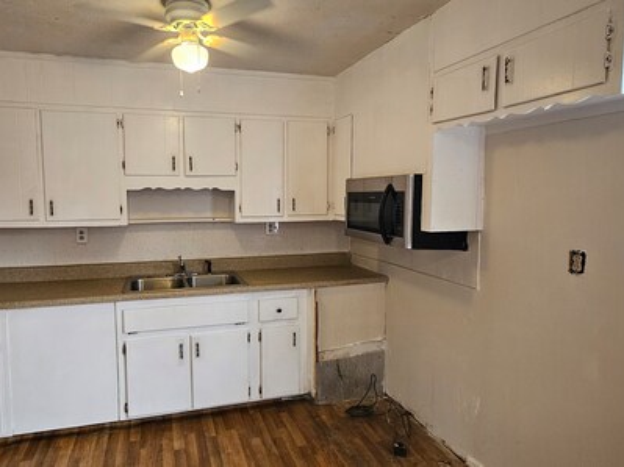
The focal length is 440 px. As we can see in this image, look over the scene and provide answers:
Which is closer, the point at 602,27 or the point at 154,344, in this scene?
the point at 602,27

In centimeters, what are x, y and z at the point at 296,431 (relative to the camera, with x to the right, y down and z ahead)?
(-10, 118, 263)

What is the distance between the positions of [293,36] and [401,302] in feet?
5.66

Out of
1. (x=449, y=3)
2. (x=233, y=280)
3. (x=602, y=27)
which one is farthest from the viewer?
(x=233, y=280)

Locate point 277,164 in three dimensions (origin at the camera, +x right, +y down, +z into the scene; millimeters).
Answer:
(-253, -483, 3103)

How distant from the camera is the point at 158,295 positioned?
2.52 m

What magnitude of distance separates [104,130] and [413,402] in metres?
2.55

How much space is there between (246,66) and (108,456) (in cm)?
247

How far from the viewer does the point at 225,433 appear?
8.43ft

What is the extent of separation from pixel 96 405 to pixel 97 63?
6.75 ft

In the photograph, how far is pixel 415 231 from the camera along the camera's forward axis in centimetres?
226

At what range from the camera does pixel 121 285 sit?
2.74 meters

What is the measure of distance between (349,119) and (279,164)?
565 millimetres

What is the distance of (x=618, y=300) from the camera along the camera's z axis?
1.64 metres

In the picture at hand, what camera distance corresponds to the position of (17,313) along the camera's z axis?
2252mm

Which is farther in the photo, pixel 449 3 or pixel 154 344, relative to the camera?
pixel 154 344

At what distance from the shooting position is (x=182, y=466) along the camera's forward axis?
88.1 inches

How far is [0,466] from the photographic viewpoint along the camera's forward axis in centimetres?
214

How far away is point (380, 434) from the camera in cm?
263

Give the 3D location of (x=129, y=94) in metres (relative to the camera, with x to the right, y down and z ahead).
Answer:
(-1.16, -0.88, 2.68)

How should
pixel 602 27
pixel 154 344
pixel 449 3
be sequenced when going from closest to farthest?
pixel 602 27, pixel 449 3, pixel 154 344

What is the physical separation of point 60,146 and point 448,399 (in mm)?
2689
